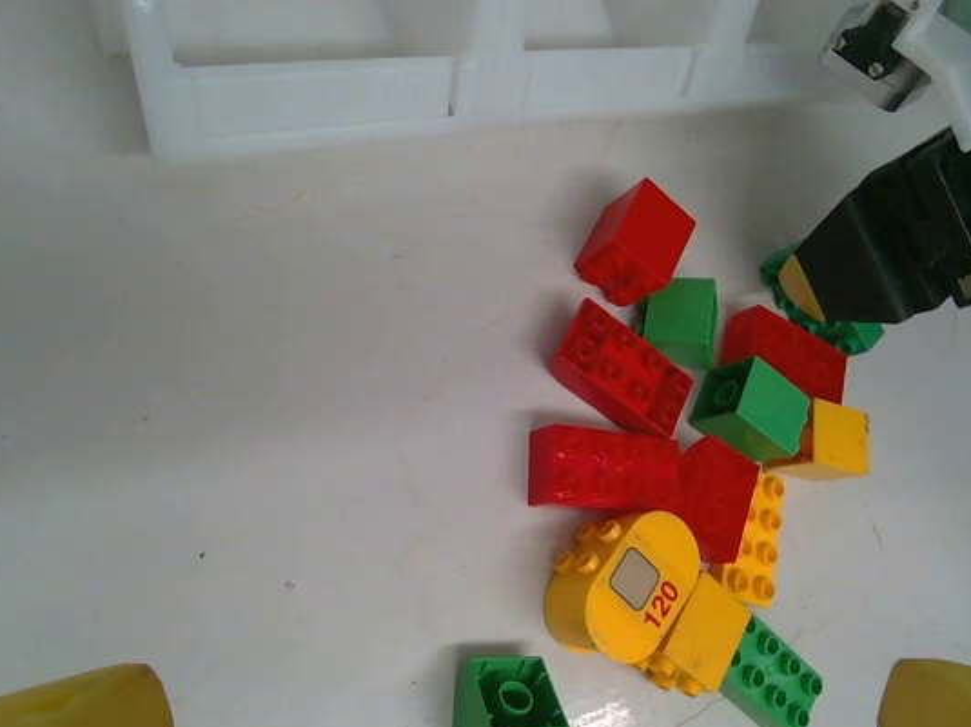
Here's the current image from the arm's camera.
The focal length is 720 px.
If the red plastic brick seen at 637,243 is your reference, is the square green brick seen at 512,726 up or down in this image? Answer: Down
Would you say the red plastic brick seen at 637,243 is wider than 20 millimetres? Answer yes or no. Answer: Yes
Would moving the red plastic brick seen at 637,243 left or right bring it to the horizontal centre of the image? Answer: Left
